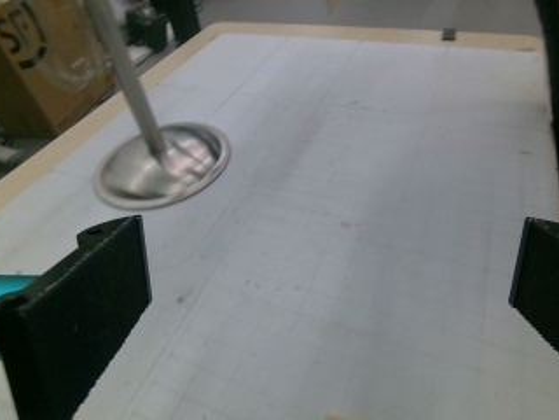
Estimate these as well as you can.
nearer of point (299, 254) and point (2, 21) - point (299, 254)
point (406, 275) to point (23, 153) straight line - 183.5 cm
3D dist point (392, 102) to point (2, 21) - 159.8 cm
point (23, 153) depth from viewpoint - 164.8 cm
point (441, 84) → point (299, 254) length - 31.3 cm
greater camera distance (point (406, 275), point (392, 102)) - point (392, 102)
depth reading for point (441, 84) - 46.8 cm
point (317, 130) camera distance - 42.8 cm
